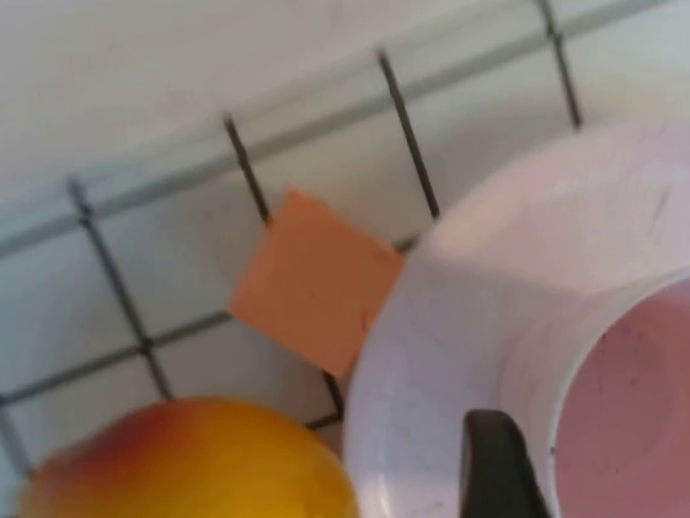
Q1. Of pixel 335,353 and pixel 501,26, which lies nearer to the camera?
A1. pixel 335,353

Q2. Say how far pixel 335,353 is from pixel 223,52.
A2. ~10.6 cm

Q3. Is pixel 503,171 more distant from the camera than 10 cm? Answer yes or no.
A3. yes

